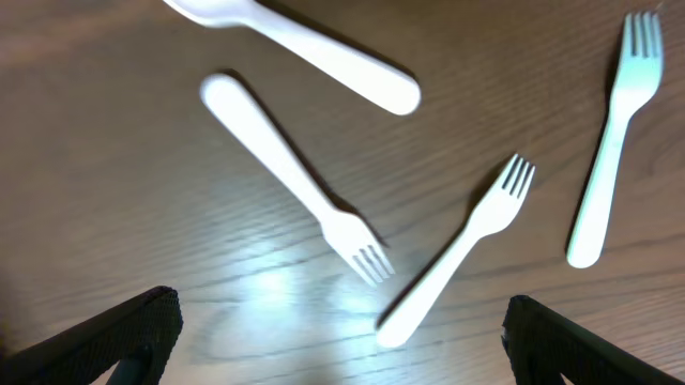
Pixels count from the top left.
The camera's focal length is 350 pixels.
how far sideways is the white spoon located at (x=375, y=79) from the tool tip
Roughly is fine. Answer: Right by 2 centimeters.
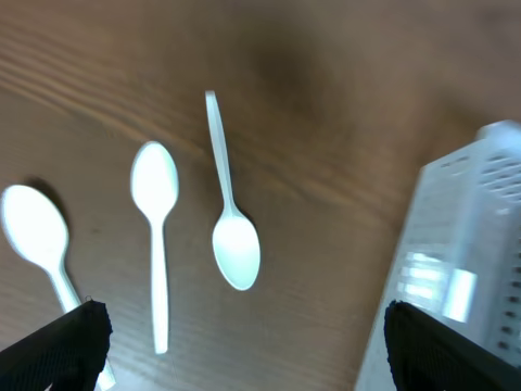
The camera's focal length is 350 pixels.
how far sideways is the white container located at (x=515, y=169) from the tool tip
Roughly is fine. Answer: Right by 22 centimeters.
